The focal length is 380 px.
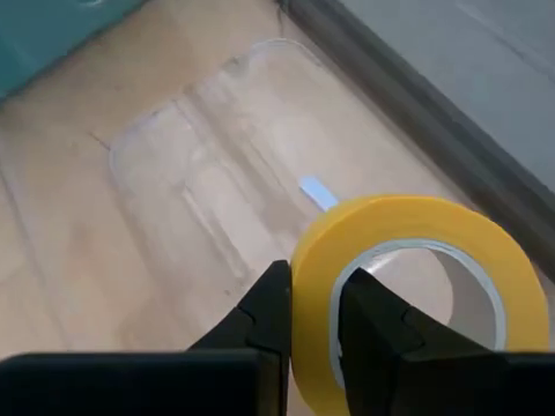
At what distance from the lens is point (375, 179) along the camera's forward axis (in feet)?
0.664

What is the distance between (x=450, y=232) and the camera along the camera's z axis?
0.295ft

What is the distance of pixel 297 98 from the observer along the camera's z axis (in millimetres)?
228

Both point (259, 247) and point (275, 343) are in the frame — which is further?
point (259, 247)

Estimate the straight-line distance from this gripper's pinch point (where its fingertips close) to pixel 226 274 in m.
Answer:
0.095

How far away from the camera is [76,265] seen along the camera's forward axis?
20.9cm

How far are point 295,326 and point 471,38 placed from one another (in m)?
0.219

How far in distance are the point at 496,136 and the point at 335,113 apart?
0.282 ft

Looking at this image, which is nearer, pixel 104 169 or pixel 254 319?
pixel 254 319

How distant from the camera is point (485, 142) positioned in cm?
18.5

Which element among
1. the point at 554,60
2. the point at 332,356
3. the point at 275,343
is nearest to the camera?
the point at 275,343

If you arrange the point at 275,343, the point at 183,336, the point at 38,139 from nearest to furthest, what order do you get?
1. the point at 275,343
2. the point at 183,336
3. the point at 38,139

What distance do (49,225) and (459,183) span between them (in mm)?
233

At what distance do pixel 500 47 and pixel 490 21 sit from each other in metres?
0.021

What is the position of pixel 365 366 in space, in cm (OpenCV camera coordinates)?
(1.7, 3.1, 7.4)

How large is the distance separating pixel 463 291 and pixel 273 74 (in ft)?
0.593

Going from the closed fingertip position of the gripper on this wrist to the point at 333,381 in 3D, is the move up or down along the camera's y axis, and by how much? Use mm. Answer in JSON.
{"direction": "down", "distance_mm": 21}

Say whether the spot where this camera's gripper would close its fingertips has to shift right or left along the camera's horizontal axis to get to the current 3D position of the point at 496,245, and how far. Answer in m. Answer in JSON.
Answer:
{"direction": "right", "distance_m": 0.043}

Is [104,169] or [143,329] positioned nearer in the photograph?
[143,329]

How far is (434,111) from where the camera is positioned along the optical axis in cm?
19.6

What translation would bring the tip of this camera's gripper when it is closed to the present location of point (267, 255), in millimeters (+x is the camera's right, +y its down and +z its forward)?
(-14, 6, 86)

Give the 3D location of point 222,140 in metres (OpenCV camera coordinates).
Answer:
(-0.033, -0.040, 0.225)

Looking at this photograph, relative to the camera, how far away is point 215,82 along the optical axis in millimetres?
241

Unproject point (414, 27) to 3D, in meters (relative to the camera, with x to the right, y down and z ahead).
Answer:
(0.085, -0.112, 0.233)

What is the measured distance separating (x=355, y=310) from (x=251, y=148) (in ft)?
0.510

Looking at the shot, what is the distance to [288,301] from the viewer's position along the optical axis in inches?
3.07

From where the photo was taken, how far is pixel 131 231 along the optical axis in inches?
8.34
